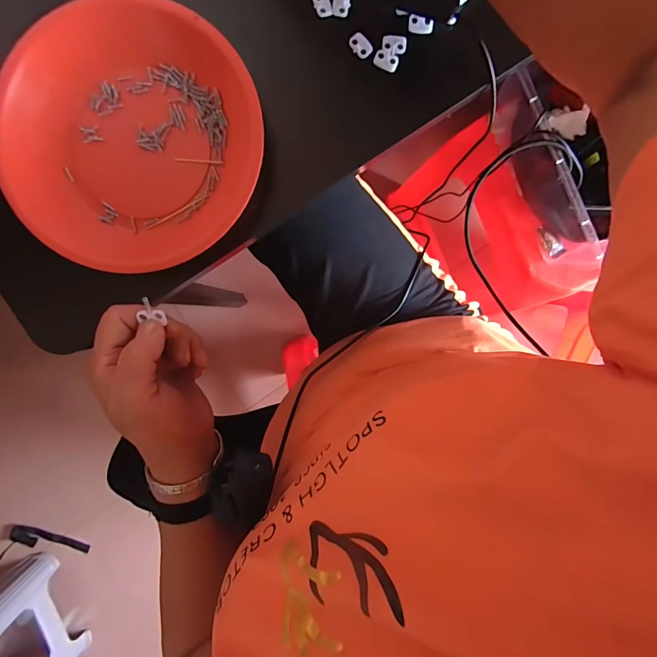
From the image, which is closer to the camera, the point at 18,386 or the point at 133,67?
the point at 133,67

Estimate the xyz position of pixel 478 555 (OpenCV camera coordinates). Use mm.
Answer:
(63, 95, 157)

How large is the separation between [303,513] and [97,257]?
0.240 metres

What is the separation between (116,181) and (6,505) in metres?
1.817

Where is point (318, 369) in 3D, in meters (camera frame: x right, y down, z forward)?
(-0.010, 0.042, 0.385)

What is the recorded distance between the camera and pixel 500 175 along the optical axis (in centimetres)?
57.3

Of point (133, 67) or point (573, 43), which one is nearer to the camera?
point (573, 43)

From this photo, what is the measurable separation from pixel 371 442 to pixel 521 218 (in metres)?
0.504

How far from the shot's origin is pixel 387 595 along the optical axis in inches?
6.53

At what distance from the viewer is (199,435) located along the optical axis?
0.886ft

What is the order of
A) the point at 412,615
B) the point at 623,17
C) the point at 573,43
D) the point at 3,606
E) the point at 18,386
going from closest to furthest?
the point at 412,615 → the point at 623,17 → the point at 573,43 → the point at 3,606 → the point at 18,386

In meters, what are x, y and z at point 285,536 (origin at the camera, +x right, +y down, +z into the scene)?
(-0.027, 0.128, 0.231)

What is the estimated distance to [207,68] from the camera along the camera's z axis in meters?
0.283

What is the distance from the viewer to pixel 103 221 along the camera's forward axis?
30.0 cm

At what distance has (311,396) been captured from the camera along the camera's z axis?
363 mm

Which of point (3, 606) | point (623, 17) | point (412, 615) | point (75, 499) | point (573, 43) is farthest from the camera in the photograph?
point (75, 499)

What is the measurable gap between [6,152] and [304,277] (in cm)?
25.9

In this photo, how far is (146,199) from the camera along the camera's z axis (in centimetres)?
30.2

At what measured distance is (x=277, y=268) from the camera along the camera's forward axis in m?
0.426

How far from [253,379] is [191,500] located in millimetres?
807

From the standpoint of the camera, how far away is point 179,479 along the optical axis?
10.15 inches

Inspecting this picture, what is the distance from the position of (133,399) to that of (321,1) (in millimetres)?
325

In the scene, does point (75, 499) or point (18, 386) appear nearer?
point (18, 386)
